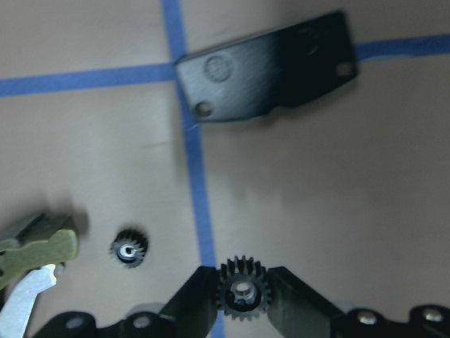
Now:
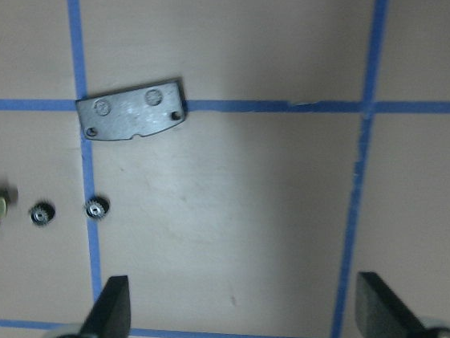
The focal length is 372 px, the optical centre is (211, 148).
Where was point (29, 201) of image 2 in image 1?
[107, 230]
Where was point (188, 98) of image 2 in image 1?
[355, 40]
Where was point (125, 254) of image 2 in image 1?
hidden
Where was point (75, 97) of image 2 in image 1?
[169, 59]
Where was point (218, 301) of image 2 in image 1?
out of view
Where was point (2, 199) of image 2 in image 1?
[70, 231]
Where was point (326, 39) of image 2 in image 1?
out of view
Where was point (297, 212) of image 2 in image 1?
out of view
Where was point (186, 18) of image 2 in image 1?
out of view
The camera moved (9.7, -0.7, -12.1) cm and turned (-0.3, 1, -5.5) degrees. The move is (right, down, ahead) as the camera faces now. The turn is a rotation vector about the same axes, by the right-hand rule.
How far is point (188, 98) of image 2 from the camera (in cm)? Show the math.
Same point in image 1: (355, 40)
Lens distortion: small
Corrected for the turn = (355, 40) rotated by (0.3, -1, 5.5) degrees = (357, 53)
Shift in x = 357 - 188 = 169 px
Pixels from centre = 357 - 211 = 146 px
Depth = (focal length · move right - pixels from centre · move ahead) / shift = (372 · 9.7 - 146 · (-12.1)) / 169 = (3608.4 - (-1766.6)) / 169 = 5375 / 169 = 31.8 cm
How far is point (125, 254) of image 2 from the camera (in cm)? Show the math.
Same point in image 1: hidden, so can't triangulate
Depth by eye ≈ 36.2 cm
